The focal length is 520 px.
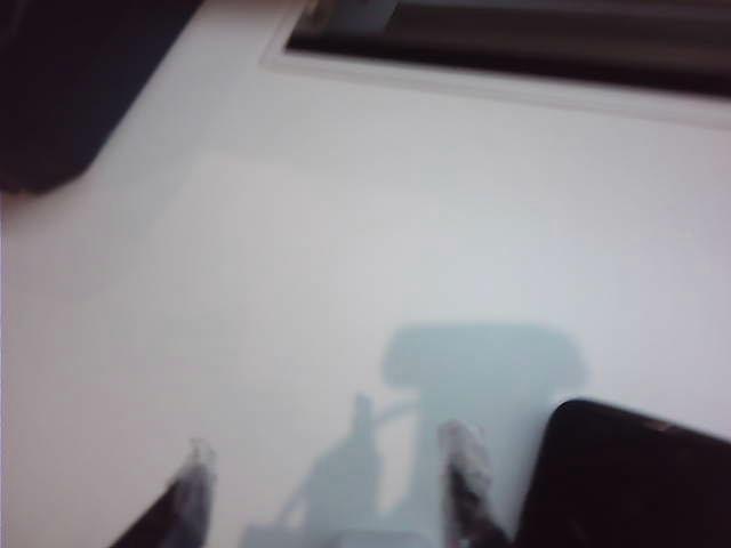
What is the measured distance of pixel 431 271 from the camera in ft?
0.855

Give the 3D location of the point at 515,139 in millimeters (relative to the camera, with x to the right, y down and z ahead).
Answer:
(77, -71, 280)

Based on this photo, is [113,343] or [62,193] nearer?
[113,343]

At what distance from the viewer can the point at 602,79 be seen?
282 millimetres

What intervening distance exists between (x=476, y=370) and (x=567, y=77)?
17.3 centimetres

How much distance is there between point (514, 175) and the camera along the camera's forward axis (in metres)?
0.271

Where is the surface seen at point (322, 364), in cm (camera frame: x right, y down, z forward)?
(-2.4, 4.5, 25.5)

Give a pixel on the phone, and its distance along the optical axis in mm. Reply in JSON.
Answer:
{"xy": [628, 481], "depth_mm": 191}

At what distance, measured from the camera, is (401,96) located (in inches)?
12.41

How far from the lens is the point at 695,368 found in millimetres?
211

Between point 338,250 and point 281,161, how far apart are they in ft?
0.256

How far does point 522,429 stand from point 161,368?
0.187m

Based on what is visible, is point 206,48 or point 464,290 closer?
point 464,290

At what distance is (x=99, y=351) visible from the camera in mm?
295

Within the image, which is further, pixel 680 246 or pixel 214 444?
pixel 214 444

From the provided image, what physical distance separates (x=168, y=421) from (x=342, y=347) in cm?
9.7

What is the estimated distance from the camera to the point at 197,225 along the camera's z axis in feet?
1.038

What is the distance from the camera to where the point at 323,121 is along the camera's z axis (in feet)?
1.063
